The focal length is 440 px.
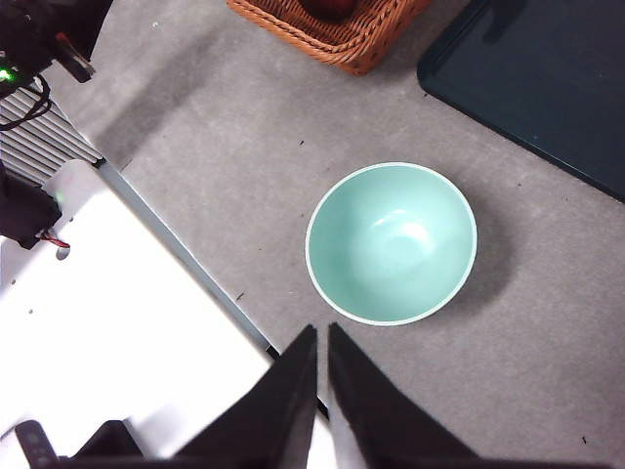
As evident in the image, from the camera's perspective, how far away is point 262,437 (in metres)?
0.071

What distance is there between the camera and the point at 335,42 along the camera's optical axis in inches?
17.53

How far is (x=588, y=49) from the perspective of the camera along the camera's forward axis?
359 mm

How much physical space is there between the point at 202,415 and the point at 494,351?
0.236 meters

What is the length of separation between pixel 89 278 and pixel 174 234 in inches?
4.14

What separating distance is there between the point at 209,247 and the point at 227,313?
0.068 meters

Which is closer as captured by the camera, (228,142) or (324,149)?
(324,149)

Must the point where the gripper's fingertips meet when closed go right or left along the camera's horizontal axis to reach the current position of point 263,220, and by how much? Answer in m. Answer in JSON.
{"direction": "left", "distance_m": 0.054}

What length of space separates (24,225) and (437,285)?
17.03 inches

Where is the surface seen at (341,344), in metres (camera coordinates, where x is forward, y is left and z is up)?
(0.106, -0.005, -0.027)

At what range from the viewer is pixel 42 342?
447 mm

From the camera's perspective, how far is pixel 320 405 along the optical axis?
1.111ft

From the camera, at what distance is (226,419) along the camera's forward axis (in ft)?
0.251

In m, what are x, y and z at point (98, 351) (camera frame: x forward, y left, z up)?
(0.421, 0.211, -0.112)

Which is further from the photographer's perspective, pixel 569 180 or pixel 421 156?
pixel 421 156

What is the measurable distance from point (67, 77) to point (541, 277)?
613mm

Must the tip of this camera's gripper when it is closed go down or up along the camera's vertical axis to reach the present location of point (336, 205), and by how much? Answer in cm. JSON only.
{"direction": "up", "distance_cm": 5.2}

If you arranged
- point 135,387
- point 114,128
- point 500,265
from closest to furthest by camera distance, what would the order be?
1. point 500,265
2. point 135,387
3. point 114,128

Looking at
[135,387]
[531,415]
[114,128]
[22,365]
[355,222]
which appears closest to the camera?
[531,415]

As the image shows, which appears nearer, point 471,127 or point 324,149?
point 471,127

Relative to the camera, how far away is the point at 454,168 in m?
0.368

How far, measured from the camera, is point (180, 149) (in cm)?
47.7

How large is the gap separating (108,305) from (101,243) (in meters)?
0.072

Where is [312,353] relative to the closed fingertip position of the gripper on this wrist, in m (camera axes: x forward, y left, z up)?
(-0.020, 0.003, 0.001)

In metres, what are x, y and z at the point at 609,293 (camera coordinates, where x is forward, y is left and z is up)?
(0.299, -0.196, -0.041)

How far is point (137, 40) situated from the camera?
56.7 cm

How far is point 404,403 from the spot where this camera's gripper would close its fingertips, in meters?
0.045
